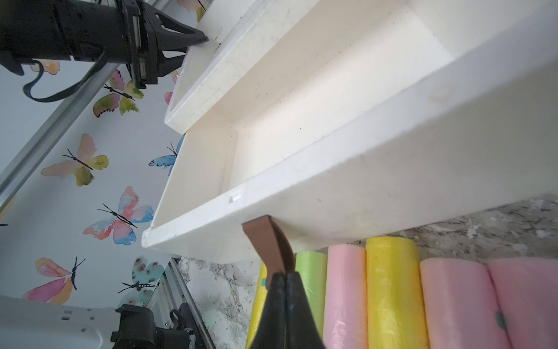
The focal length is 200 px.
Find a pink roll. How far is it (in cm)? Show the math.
Pixel: (345, 333)
Edges: (325, 296), (366, 296)
Apparent size = 366 - 325 = 41 px
Real size ≈ 4.3 cm
Distance from the camera = focal length × real size / apparent size = 200 × 4.3 / 41 = 21.0 cm
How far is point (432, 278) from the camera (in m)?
0.170
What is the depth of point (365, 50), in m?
0.176
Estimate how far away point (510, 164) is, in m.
0.061
